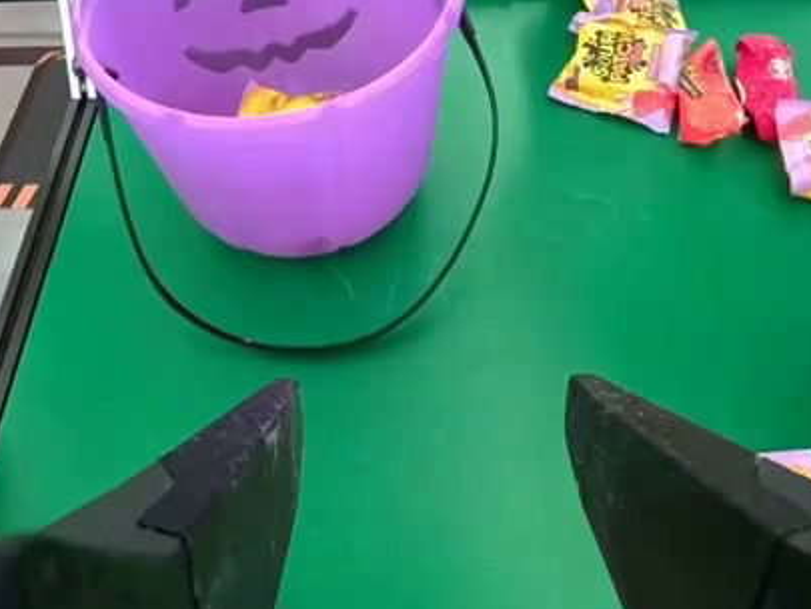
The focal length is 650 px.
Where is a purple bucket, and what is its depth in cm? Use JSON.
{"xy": [305, 19], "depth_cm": 39.1}
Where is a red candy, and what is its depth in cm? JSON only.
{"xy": [763, 55], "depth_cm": 40.7}
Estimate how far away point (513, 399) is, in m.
0.328
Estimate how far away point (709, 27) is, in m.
0.448
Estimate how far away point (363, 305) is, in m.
0.357
